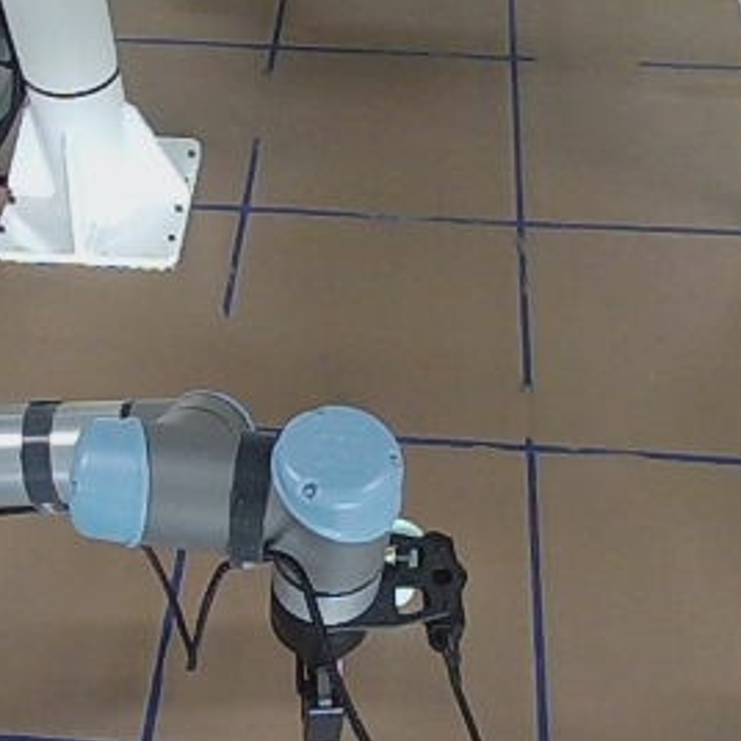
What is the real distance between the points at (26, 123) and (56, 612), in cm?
67.7
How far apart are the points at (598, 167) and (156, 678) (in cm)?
101.9
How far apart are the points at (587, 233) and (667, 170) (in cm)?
19.7
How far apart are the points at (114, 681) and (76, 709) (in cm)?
4.8
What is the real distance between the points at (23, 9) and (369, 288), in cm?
54.0
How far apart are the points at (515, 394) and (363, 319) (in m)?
0.228
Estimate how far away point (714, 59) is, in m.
1.700
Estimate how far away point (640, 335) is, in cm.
134.6
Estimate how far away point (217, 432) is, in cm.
61.1
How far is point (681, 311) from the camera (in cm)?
137.9
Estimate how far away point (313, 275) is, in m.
1.408
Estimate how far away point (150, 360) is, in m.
1.318
